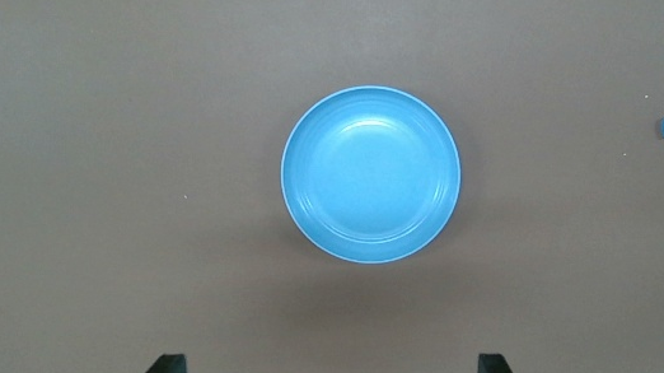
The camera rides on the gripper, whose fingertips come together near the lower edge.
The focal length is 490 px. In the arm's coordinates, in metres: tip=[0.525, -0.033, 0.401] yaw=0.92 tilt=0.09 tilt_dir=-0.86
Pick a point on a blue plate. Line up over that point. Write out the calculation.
Blue plate: at (370, 163)
Spot straight below the gripper: (362, 172)
Offset right in the image ≈ 0.009 m
Offset up in the image ≈ 0.011 m
Image right, in the arm's axes = (cos(yaw), sin(yaw)) = (cos(0.92), sin(0.92)) = (0.606, 0.796)
Image up, in the arm's axes = (-sin(yaw), cos(yaw)) = (-0.796, 0.606)
Move = offset right × image right + offset up × image up = 0.009 × (0.606, 0.796) + 0.011 × (-0.796, 0.606) = (-0.003, 0.014) m
New position = tip + move = (0.525, -0.033) + (-0.003, 0.014) = (0.522, -0.019) m
Length of the move = √((-0.003)² + 0.014²) = 0.014 m
Lined up already (within 0.02 m)? 0.014 < 0.02, so yes
